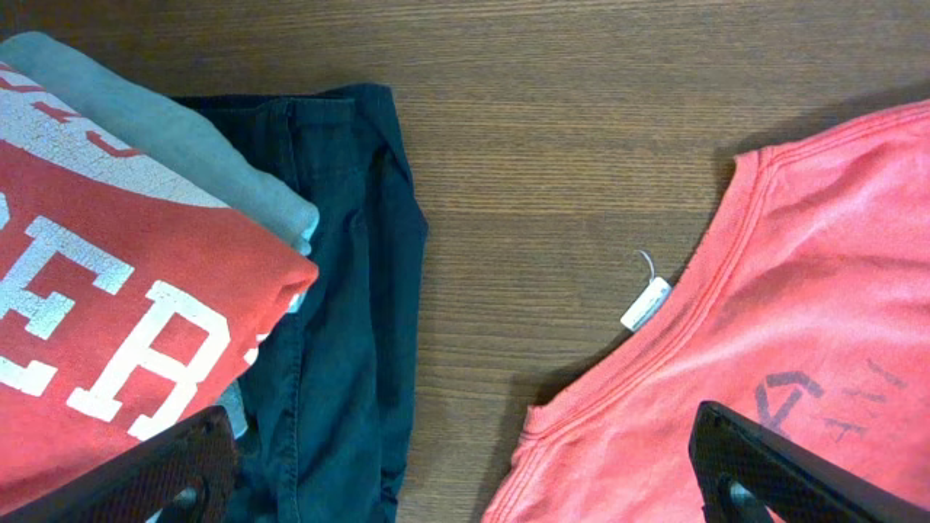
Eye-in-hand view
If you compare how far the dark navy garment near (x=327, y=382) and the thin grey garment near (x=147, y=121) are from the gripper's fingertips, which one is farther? the thin grey garment
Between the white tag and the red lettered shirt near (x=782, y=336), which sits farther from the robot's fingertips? the red lettered shirt
